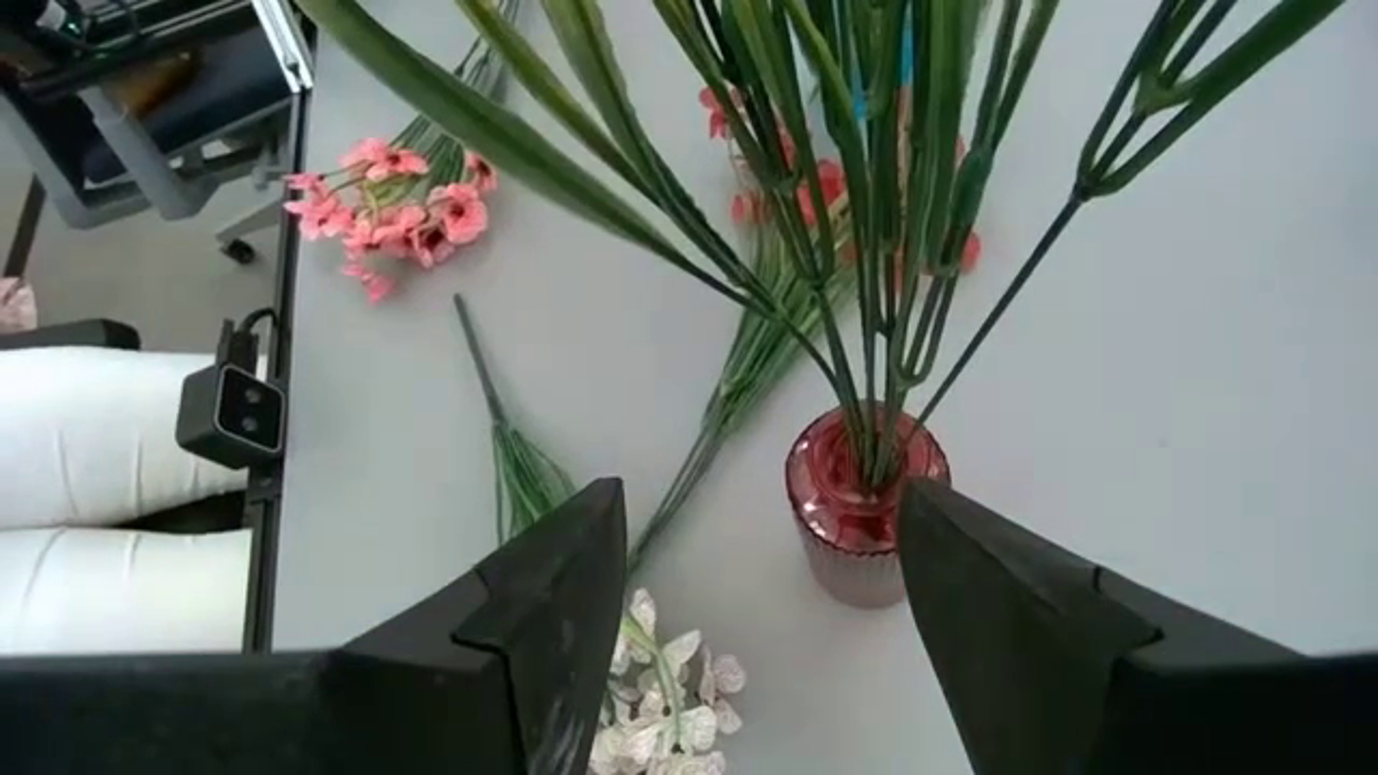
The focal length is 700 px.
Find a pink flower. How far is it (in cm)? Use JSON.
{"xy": [457, 205], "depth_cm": 42.6}
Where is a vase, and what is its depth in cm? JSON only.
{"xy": [845, 515], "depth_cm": 21.0}
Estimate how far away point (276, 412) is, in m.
0.401
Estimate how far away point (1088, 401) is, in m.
0.320
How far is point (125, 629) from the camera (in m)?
0.595
